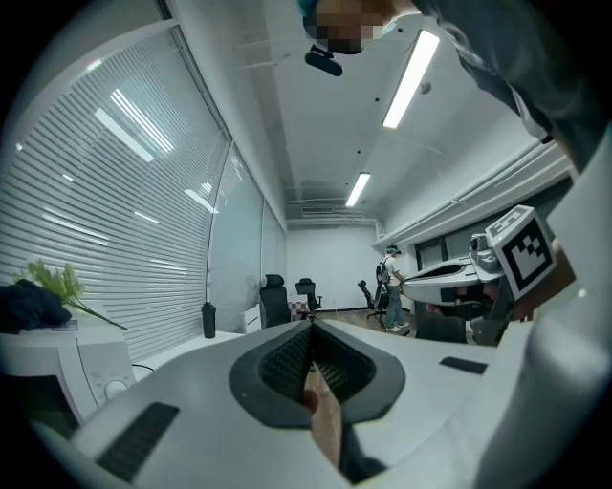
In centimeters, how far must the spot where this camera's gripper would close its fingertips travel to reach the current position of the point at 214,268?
107.1

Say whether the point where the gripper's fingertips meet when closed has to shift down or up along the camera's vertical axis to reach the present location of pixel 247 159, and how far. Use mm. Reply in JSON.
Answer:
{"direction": "up", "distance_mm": 1038}

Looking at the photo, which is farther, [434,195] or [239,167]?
[434,195]

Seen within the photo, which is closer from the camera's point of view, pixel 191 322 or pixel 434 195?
pixel 191 322

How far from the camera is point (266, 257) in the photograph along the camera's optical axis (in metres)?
2.170

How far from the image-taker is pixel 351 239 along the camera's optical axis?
14.042ft

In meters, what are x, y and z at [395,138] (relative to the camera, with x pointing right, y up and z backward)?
(1.516, 1.903, -1.944)

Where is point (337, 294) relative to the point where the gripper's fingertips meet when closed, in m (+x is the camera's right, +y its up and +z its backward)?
(0.782, -1.305, -3.764)

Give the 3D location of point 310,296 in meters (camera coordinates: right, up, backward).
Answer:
(0.037, -1.221, -3.370)

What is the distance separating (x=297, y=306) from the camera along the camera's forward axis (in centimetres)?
201.6

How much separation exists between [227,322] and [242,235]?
0.839 meters

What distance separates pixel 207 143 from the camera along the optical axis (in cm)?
78.5

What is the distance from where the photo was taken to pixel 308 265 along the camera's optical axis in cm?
404.0

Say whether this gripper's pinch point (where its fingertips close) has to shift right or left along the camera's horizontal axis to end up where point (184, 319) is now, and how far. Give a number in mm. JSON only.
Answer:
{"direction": "left", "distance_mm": 692}

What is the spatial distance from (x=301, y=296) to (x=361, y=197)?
308.3 cm

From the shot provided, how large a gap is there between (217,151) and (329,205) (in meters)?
3.197

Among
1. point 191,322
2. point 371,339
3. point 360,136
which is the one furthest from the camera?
point 360,136

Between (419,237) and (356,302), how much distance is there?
7.842ft

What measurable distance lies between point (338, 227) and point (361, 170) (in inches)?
74.39

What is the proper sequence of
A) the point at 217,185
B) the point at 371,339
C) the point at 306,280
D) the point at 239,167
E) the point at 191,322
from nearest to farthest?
the point at 371,339 → the point at 191,322 → the point at 217,185 → the point at 239,167 → the point at 306,280

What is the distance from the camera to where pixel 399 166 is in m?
2.576

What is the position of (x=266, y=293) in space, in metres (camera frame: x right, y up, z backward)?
(-0.531, -0.596, -1.715)

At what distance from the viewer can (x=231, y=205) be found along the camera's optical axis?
1198 millimetres

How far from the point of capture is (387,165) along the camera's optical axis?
261.6cm

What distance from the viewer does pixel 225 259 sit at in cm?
107.7

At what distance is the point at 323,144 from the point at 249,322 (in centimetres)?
283.0

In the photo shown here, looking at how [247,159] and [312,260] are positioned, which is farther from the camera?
[312,260]
